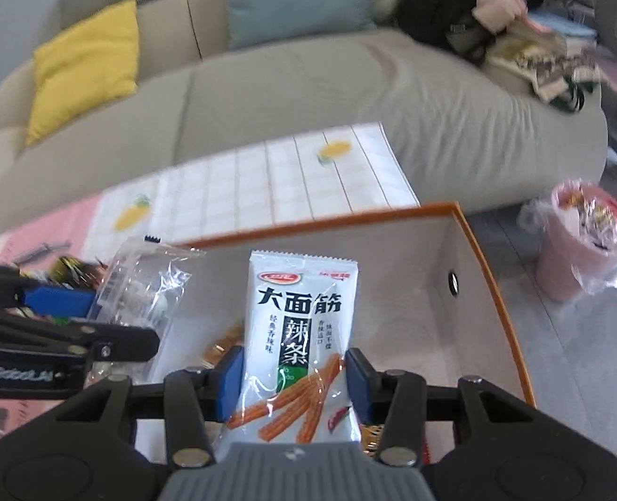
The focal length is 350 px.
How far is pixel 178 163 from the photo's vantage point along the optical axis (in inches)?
23.99

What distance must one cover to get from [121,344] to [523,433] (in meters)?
0.16

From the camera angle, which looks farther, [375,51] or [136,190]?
[375,51]

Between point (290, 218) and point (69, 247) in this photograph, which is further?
point (69, 247)

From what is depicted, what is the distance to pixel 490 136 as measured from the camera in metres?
0.63

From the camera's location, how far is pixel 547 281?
70.4cm

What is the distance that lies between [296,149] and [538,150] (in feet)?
1.76

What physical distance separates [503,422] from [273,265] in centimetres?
11.0

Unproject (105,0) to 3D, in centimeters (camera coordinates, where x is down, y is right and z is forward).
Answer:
(-92.3, -71.3, 87.0)

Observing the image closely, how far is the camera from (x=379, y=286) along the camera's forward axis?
344 millimetres

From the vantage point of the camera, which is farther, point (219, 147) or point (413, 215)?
point (219, 147)

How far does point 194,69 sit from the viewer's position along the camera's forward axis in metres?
0.93

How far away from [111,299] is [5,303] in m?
0.07

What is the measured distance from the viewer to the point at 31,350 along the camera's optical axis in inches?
3.46

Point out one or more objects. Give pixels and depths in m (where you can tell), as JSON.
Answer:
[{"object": "orange snack", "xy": [224, 343]}, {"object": "spicy-strip packet", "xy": [301, 345], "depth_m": 0.135}, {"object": "box", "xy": [489, 284], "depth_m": 0.218}]

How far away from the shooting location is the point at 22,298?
15.0 centimetres

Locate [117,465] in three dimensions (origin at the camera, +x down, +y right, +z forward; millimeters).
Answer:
(37, -33, 47)

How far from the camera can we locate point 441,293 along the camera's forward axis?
1.065 ft
